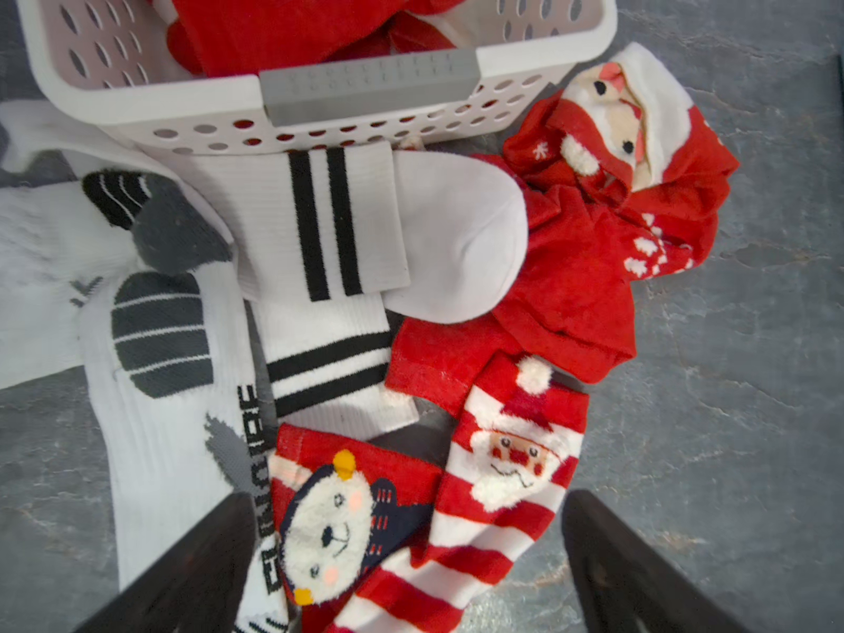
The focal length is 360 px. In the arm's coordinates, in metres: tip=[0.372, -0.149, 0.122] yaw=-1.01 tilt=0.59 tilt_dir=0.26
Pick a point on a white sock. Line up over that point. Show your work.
White sock: pixel (0, 260)
Where the gripper would land: (365, 431)
Offset right in the picture ~ -0.169 m
Offset up in the picture ~ 0.080 m
Picture right, in the arm's axes = (cos(yaw), sin(yaw)) = (cos(-1.01), sin(-1.01)) = (0.532, -0.847)
Picture up, in the arm's axes = (-sin(yaw), cos(yaw)) = (0.847, 0.532)
Move = offset right * picture right + offset up * picture up = -0.169 * (0.532, -0.847) + 0.080 * (0.847, 0.532) = (-0.022, 0.186) m
Target = tip + move = (0.372, -0.149) + (-0.022, 0.186) = (0.350, 0.037) m
Length of the move = sqrt((-0.022)**2 + 0.186**2) = 0.187 m
Lined up before the move (within 0.02 m)? 0.187 >= 0.02, so no
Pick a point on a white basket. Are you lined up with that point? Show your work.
White basket: pixel (95, 42)
Where the gripper would land: (365, 431)
Offset right in the picture ~ -0.109 m
Offset up in the picture ~ 0.151 m
Picture right, in the arm's axes = (cos(yaw), sin(yaw)) = (cos(-1.01), sin(-1.01)) = (0.532, -0.847)
Picture up, in the arm's axes = (-sin(yaw), cos(yaw)) = (0.847, 0.532)
Move = offset right * picture right + offset up * picture up = -0.109 * (0.532, -0.847) + 0.151 * (0.847, 0.532) = (0.070, 0.173) m
Target = tip + move = (0.372, -0.149) + (0.070, 0.173) = (0.442, 0.024) m
Length of the move = sqrt(0.070**2 + 0.173**2) = 0.187 m
Lined up (within 0.02 m)? 0.187 >= 0.02, so no
